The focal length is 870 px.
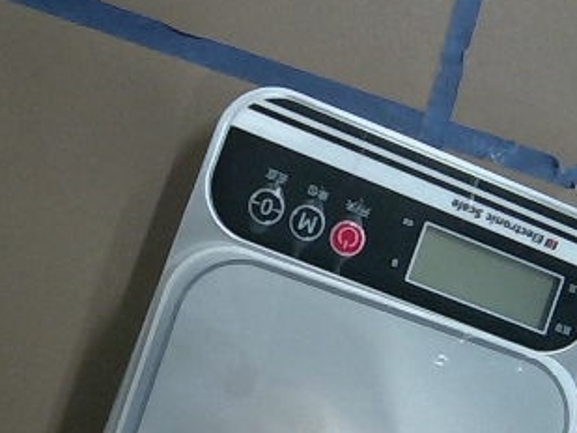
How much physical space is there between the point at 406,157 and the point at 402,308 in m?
0.051

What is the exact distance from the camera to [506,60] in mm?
324

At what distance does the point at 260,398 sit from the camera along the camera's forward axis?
269 mm

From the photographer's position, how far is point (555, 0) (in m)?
0.328

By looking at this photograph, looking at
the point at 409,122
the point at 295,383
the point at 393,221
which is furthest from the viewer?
the point at 409,122

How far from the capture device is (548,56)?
0.327m

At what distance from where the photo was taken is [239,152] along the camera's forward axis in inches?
11.14

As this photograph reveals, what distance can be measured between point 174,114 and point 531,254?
0.431 ft

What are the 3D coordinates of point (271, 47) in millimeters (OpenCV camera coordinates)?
(-6, -59, 304)

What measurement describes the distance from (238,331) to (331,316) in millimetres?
30

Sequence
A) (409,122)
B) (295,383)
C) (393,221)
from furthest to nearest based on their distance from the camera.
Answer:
1. (409,122)
2. (393,221)
3. (295,383)

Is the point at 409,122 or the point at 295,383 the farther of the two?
the point at 409,122

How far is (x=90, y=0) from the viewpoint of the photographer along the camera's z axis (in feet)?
0.949

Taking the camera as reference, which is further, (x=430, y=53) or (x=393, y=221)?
(x=430, y=53)

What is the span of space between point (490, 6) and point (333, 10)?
5.9cm

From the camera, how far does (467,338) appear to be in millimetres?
286

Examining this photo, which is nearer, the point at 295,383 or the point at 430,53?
the point at 295,383

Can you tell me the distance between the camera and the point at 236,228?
0.926 ft

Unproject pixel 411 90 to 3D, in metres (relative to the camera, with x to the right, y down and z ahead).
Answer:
(0.044, -0.045, 0.315)

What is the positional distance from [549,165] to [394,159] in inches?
2.69

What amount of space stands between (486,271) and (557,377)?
0.042m

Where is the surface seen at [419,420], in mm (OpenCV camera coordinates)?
(42, 66, 282)

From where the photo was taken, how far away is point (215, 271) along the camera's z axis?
0.876 ft
